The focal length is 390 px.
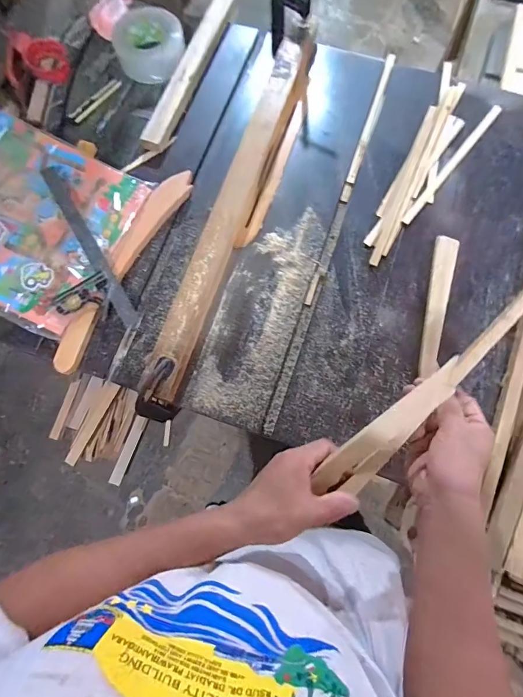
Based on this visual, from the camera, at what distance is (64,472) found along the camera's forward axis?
4.543ft

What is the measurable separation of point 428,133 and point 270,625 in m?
0.79

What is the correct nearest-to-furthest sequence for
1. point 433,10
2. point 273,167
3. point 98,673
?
1. point 98,673
2. point 273,167
3. point 433,10

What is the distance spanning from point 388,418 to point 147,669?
0.29m

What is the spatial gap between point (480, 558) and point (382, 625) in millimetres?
171

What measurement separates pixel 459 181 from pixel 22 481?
1693 millimetres

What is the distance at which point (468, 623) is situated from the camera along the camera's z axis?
13.92 inches

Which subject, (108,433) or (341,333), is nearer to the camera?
(341,333)

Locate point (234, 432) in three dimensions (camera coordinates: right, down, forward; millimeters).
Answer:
(-101, 316, 1456)

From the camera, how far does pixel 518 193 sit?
68.1cm

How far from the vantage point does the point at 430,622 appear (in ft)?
1.22

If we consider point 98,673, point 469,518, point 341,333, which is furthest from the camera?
point 341,333

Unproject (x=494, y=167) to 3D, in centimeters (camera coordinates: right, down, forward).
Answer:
(41.6, -32.3, 69.3)

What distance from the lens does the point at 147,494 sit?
1421mm

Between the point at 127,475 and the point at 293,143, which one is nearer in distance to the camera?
the point at 293,143

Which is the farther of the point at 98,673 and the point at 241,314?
the point at 241,314

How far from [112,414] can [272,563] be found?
1071 mm

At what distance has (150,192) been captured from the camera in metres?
0.68

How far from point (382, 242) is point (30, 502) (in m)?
1.51

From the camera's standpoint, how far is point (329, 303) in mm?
644

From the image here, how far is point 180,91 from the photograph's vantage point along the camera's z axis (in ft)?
2.36

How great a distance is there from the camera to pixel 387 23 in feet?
6.18

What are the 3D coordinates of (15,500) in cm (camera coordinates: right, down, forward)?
(-91.8, 56.9, 145.0)
